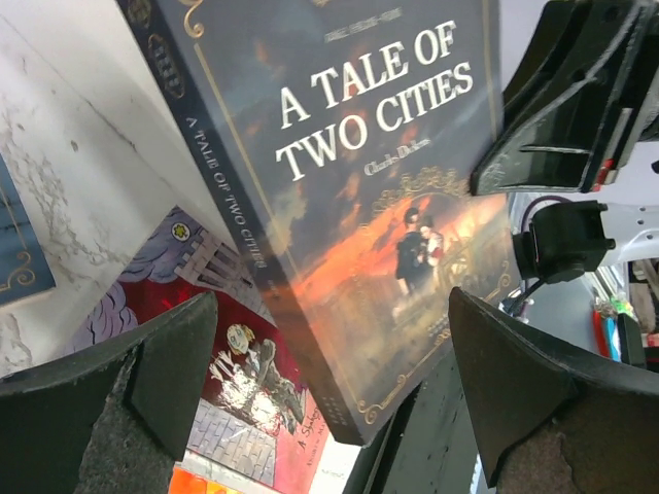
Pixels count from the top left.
the surface at 524,189 distance from lens: 23.2 centimetres.
estimated depth of the surface at 450,383: 44.5 centimetres.
viewer distance to the surface at 13,107: 23.9 centimetres.
depth reading for the surface at 397,329: 19.6 centimetres.
